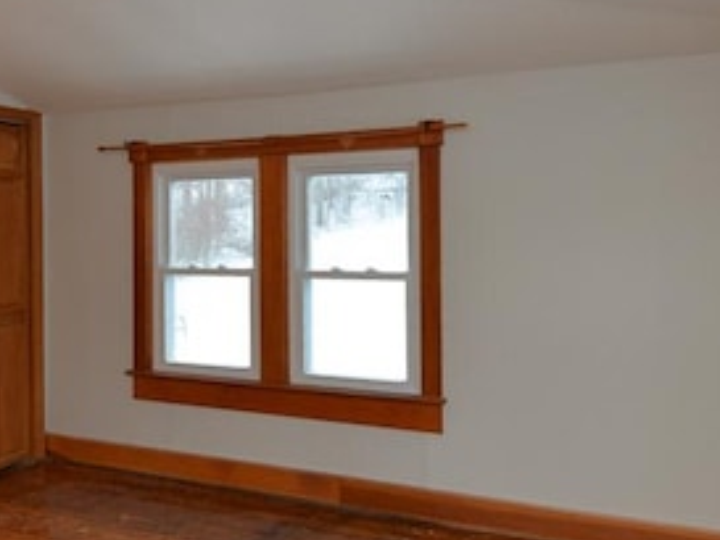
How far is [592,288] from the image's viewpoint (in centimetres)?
385

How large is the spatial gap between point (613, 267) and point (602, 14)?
1.06 m

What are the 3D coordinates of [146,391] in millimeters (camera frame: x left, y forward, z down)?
(1224, 4966, 693)

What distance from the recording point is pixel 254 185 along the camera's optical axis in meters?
4.63

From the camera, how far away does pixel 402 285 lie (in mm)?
4305

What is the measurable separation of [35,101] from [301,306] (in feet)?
6.55

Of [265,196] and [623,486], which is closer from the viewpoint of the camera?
[623,486]

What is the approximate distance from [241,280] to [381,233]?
0.86 meters

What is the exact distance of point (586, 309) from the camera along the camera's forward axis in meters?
3.87

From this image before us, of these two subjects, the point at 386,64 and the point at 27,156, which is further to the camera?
the point at 27,156

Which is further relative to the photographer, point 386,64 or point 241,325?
point 241,325

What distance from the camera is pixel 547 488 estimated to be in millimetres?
3971

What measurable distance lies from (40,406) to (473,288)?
2815 millimetres

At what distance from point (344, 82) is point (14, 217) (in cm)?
219

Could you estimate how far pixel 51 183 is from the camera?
5226 millimetres

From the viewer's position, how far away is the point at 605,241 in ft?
12.5

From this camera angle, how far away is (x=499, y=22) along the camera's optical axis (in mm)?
3461

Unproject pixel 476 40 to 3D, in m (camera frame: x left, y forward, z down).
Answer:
(-0.46, 3.66, -0.93)

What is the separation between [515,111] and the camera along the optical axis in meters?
3.99

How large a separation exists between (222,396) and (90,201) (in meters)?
1.43

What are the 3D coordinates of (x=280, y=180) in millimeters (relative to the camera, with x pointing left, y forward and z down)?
(413, 4525, -457)
